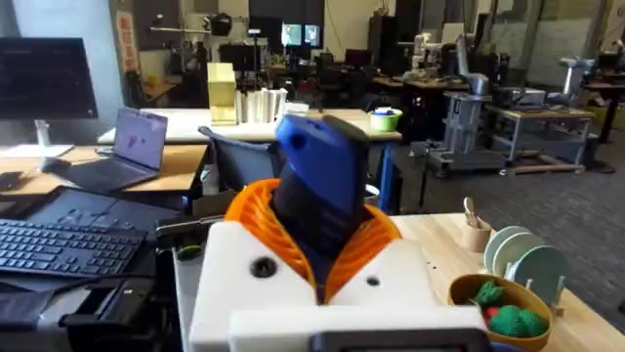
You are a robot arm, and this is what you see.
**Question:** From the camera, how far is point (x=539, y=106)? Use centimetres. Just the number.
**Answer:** 389.4

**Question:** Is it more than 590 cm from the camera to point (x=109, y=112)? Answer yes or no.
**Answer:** no

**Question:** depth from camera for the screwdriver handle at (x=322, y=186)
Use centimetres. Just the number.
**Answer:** 17.1

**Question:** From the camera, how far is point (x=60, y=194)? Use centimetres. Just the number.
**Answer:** 107.2

